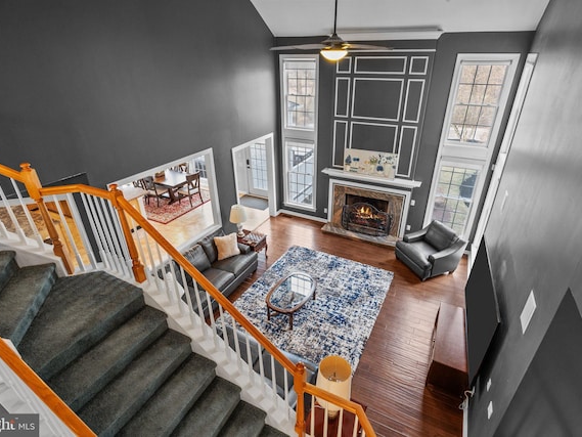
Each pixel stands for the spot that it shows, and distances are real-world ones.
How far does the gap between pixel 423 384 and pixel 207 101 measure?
18.5 ft

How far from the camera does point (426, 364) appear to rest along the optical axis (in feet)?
14.8

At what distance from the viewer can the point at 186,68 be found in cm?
526

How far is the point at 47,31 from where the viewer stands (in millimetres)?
3511

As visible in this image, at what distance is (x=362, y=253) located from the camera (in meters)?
7.02

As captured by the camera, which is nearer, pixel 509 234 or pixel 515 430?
pixel 515 430

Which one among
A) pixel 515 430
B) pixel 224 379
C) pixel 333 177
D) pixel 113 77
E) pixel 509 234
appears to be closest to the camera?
pixel 515 430

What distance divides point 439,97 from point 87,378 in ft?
22.1

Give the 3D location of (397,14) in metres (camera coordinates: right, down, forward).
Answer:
(1.86, -3.56, 5.57)

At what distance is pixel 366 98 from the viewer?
674cm

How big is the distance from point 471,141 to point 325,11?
3.71m

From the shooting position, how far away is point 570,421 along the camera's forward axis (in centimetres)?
158

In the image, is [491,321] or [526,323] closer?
[526,323]

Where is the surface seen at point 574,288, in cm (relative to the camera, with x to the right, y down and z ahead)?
(161, 40, 180)

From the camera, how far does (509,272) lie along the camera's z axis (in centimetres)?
321

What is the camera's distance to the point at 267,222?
8.34 m

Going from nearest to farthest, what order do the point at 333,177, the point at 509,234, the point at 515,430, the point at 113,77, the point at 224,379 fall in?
1. the point at 515,430
2. the point at 224,379
3. the point at 509,234
4. the point at 113,77
5. the point at 333,177

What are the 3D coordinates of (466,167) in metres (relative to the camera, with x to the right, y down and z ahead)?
(3.52, -1.03, 6.36)

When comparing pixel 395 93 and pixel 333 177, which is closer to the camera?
pixel 395 93

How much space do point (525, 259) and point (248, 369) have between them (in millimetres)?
2657

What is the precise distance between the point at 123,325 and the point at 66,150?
249 cm

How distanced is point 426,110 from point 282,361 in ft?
19.0

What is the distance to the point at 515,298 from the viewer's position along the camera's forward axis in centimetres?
293
